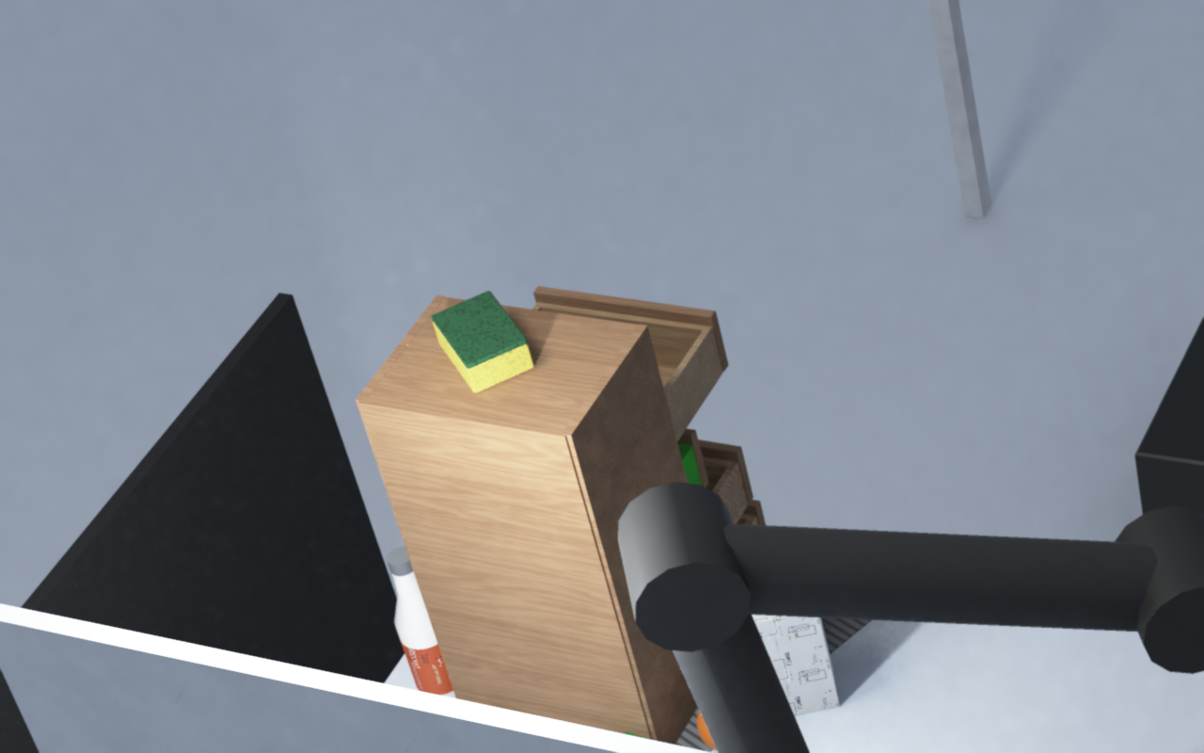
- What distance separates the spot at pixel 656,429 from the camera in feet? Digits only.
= 10.6
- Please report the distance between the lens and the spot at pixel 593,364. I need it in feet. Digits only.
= 10.4
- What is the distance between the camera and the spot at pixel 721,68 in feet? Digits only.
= 20.2
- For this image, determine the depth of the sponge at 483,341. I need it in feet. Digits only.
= 10.4
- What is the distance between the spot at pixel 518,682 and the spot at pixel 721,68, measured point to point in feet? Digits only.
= 9.7
